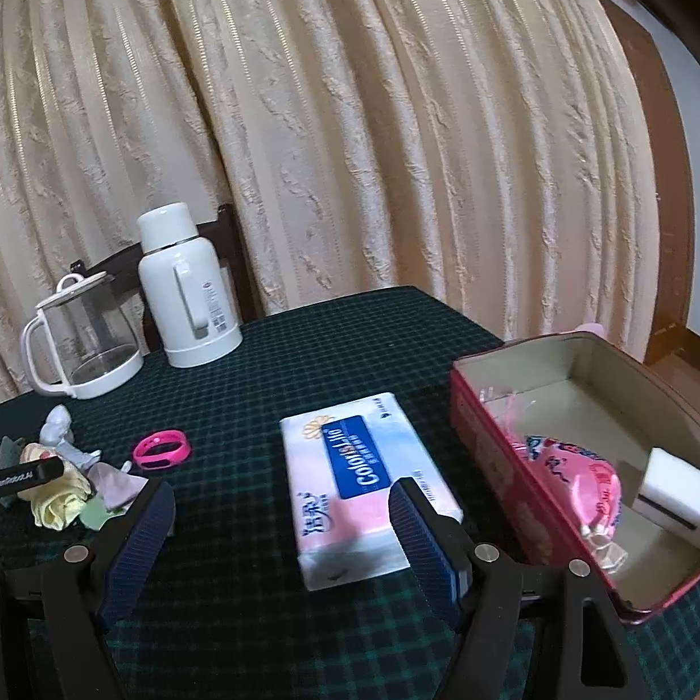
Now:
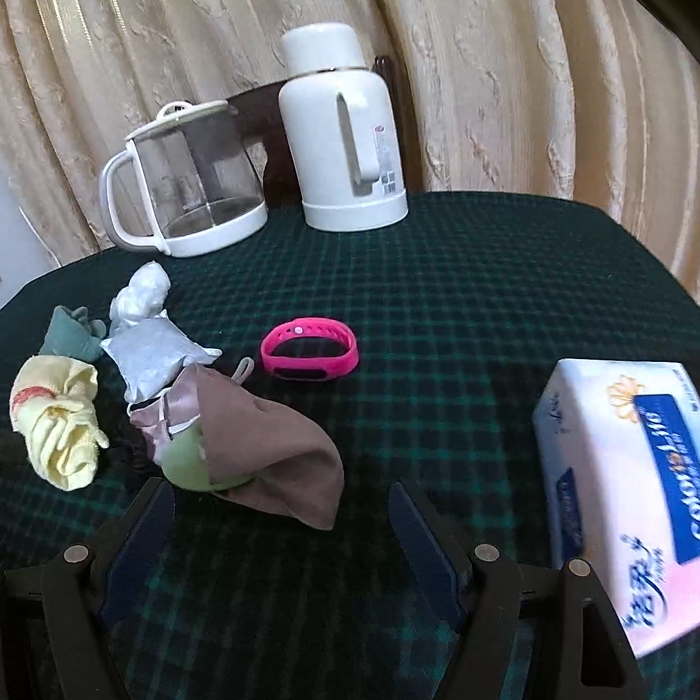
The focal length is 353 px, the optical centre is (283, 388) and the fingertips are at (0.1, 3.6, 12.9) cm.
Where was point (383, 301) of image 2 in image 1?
[210, 412]
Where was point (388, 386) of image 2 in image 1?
[206, 462]
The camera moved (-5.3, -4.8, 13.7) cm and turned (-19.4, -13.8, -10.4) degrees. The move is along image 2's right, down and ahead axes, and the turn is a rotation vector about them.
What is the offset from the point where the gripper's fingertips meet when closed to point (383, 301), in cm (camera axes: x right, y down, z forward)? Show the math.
Same point in image 1: (210, 412)
Lens distortion: too large to triangulate
Depth ≈ 24.8 cm
Right of the camera ≈ 7.4 cm
Down from the camera ≈ -6.5 cm
Offset = (right, down, depth) - fingertips = (7.4, -6.5, 24.8) - (0.1, 3.6, 12.9) = (7.3, -10.1, 11.9) cm
Between the fingers? no
